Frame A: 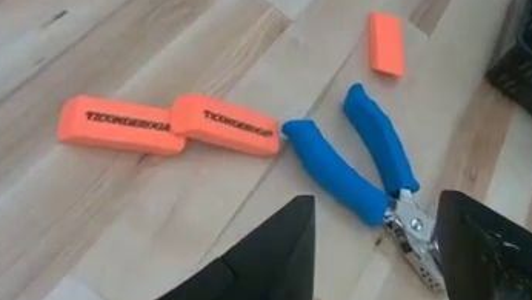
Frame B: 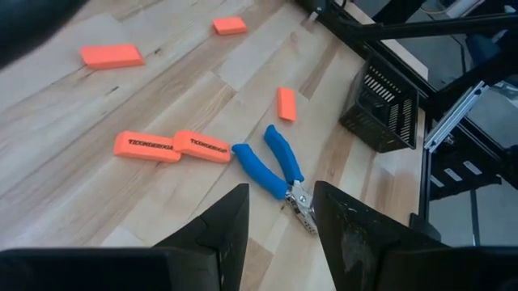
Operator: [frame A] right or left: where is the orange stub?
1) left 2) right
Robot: 1
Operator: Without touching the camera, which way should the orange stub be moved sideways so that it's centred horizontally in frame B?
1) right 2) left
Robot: 1
